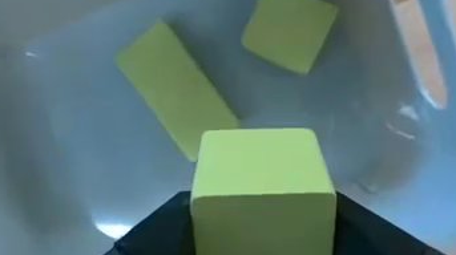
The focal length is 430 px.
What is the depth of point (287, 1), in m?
0.171
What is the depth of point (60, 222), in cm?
21.8
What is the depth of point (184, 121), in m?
0.194
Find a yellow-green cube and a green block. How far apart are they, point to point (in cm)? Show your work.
Yellow-green cube: at (158, 67), depth ≈ 19.0 cm
Green block: at (262, 199), depth ≈ 8.7 cm
Gap in the image plane ≈ 5.7 cm
Depth gap = 19.0 - 8.7 = 10.3 cm
Total distance = √(gap in the image plane² + depth gap²) = √(5.7² + 10.3²) = 11.8 cm
